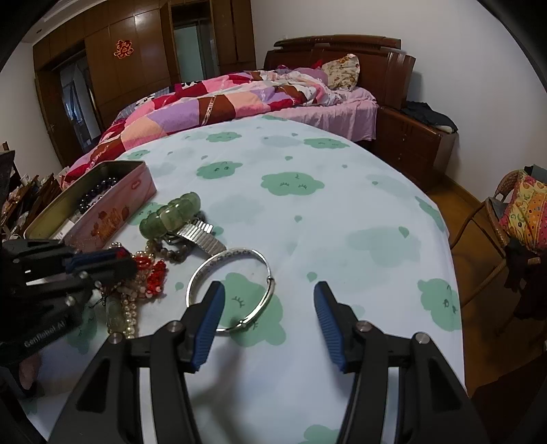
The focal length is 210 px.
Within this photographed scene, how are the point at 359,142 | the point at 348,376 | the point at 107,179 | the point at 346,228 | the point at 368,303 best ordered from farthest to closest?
the point at 359,142 → the point at 107,179 → the point at 346,228 → the point at 368,303 → the point at 348,376

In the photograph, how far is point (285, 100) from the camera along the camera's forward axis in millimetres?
1008

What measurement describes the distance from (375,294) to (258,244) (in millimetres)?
101

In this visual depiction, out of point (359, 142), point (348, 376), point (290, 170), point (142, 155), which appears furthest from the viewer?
point (359, 142)

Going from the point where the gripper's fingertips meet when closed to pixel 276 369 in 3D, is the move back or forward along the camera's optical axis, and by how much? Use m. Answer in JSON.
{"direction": "back", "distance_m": 0.027}

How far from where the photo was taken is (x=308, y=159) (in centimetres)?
26.4

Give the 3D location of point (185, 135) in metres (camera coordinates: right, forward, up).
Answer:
(-0.174, 0.388, 0.208)

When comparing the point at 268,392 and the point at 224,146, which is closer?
the point at 268,392

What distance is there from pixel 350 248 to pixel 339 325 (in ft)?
0.304

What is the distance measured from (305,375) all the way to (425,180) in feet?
4.826

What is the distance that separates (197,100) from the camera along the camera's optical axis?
85.0 cm

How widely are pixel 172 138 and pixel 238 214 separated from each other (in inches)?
12.45

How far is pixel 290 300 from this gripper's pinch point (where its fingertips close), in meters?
0.018

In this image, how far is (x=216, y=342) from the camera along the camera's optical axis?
0.117 m

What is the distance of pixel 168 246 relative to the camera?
0.182 m

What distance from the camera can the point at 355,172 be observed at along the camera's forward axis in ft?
0.759

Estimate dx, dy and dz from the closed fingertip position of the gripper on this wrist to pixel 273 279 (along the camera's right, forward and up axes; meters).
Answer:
(0.003, 0.018, 0.003)

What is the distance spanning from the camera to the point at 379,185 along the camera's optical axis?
209 mm

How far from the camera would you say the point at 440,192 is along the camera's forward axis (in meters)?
1.153

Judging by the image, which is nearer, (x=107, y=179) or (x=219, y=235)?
(x=219, y=235)

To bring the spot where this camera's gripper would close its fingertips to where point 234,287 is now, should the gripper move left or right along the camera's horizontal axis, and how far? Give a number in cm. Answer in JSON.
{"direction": "left", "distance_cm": 2.5}

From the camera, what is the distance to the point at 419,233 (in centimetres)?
15.5

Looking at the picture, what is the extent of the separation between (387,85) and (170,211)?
1680 millimetres

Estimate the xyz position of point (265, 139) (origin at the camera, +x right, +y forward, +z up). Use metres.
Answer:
(-0.002, 0.320, 0.153)

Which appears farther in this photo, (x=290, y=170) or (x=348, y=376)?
(x=290, y=170)

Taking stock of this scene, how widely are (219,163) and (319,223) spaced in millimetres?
177

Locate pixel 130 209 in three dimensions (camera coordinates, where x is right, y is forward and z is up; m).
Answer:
(-0.171, 0.221, 0.029)
